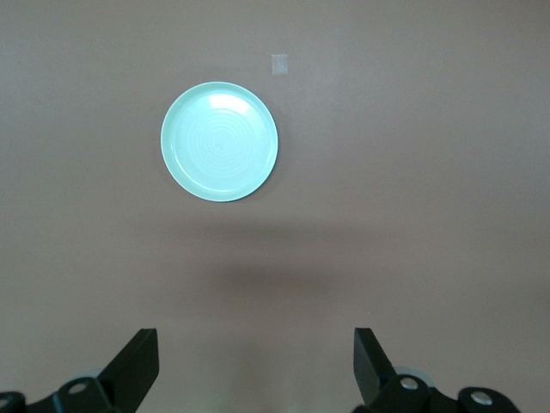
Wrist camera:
Comparing pixel (55, 379) and pixel (533, 79), the smaller distance from the camera belongs to pixel (533, 79).
In camera coordinates, pixel (403, 235) has a depth of 0.557 m.
Pixel (56, 180) lies at roughly 0.554 m from the camera.
The camera sees pixel (2, 176) at a depth of 0.555 m.
Pixel (269, 144) appears at a camera distance of 0.529 m.
The range from the camera to pixel (390, 236) is 0.557 m.
